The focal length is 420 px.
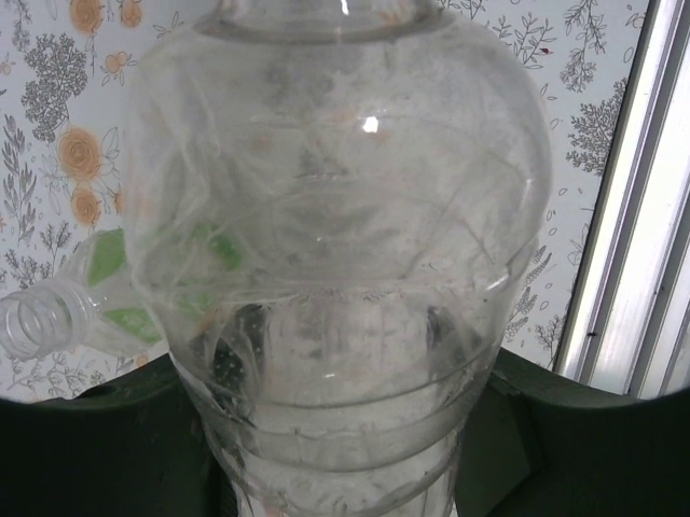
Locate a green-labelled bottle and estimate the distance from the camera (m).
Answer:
(49,323), 0.179 m

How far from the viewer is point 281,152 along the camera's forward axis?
0.292 metres

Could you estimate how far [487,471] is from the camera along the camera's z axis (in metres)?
0.083

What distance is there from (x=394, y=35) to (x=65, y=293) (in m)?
0.258

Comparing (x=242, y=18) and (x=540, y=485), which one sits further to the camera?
(x=242, y=18)

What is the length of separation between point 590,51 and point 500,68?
48 millimetres

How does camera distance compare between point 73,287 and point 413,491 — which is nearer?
point 413,491

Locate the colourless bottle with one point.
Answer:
(334, 269)

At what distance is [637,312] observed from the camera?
259 mm

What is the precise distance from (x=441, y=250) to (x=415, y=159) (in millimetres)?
63

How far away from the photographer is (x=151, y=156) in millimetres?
315

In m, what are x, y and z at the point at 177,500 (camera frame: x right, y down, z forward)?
(-0.031, 0.045, 0.078)

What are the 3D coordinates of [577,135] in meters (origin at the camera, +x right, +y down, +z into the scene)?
(0.140, -0.074, 0.248)

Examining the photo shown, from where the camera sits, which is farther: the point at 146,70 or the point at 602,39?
the point at 146,70

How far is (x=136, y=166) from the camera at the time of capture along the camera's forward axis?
12.72 inches

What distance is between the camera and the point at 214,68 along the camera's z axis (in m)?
0.298

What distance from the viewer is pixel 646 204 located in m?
0.247

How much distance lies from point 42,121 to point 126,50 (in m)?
0.099

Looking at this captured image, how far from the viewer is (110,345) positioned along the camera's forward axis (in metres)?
0.205
